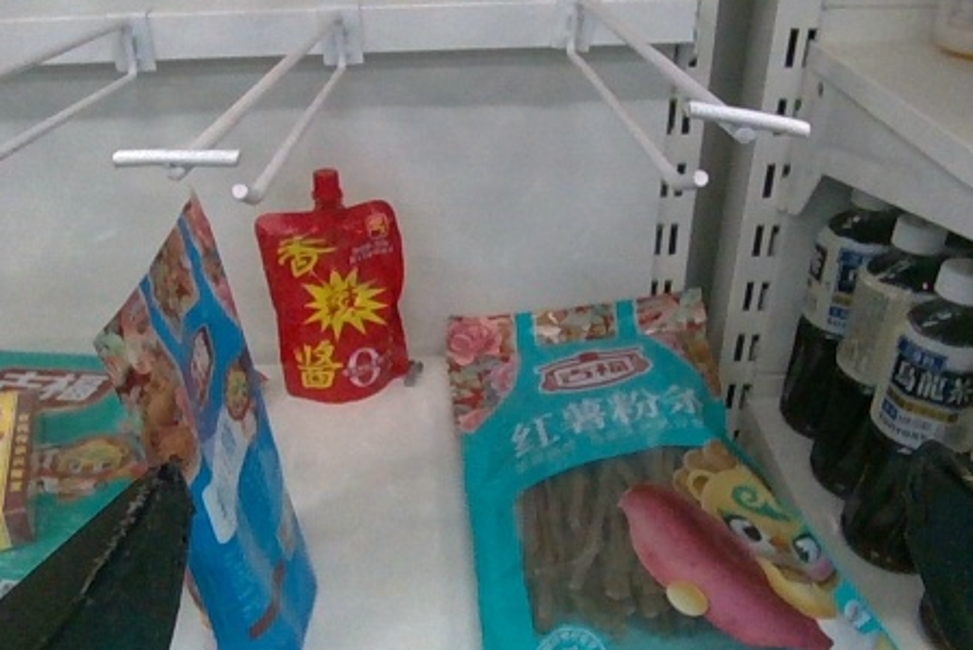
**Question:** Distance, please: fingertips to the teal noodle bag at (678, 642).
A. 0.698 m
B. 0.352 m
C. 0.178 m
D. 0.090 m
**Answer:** B

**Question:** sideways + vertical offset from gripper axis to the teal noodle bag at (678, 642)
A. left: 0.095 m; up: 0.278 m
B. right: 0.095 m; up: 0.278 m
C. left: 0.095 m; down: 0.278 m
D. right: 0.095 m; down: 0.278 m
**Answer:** D

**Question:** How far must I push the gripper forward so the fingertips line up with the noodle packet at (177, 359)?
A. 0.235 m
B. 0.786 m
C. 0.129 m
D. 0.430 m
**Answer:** A

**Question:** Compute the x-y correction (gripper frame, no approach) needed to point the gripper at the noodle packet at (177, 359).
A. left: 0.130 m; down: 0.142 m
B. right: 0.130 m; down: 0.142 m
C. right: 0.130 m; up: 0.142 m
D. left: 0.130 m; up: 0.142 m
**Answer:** A

